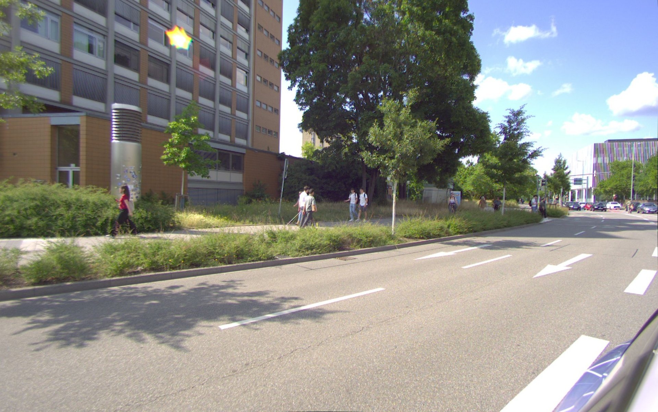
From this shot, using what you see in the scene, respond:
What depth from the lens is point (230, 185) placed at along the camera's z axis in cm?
2652

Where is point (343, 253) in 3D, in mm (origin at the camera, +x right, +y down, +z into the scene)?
(536, 1396, 9534)

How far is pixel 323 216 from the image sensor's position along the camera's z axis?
61.3 feet

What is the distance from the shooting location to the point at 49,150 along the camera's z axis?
58.7 feet

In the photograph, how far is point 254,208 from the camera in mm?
18774

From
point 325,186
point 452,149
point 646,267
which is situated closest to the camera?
point 646,267

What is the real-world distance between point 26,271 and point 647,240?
19201mm

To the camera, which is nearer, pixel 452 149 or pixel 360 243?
pixel 360 243

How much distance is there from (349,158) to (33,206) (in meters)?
17.0

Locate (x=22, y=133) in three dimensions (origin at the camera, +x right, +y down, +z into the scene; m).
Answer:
(-16.45, -3.61, 18.52)

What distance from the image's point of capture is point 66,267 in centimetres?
588

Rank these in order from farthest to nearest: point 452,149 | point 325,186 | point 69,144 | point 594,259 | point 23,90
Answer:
point 325,186 → point 452,149 → point 69,144 → point 594,259 → point 23,90

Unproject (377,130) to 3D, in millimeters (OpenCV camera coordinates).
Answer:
(1840, -2392, 11913)

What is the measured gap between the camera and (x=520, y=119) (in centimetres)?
1986

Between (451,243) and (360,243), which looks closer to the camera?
(360,243)

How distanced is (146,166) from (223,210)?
263 inches

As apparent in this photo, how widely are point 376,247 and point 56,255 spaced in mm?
7776

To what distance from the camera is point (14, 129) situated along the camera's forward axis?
1871 cm

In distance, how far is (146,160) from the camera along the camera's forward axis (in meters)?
20.1

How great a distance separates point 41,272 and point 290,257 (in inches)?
186

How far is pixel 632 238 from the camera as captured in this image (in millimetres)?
14031

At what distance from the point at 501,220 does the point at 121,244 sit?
17593mm

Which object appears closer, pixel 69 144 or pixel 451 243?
pixel 451 243
